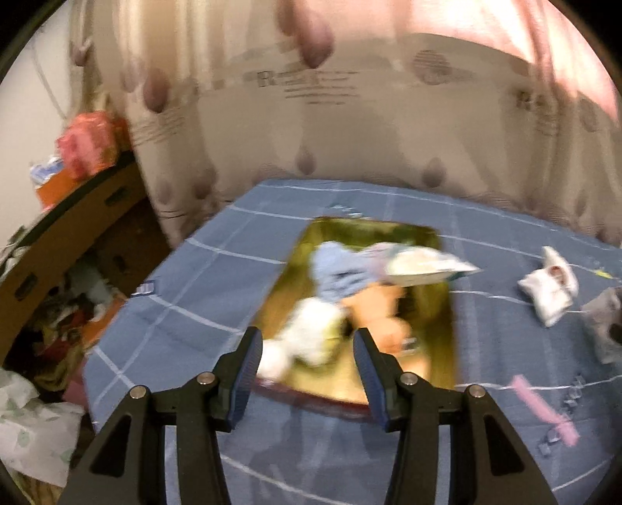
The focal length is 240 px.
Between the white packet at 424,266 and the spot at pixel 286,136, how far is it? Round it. 45 cm
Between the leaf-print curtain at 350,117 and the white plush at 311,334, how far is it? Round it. 42 cm
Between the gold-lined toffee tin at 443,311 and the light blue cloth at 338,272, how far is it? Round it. 11 cm
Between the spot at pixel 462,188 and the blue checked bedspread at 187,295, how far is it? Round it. 56 cm
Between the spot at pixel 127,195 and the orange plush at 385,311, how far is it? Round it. 82 cm
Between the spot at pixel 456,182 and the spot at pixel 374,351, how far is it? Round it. 48 cm
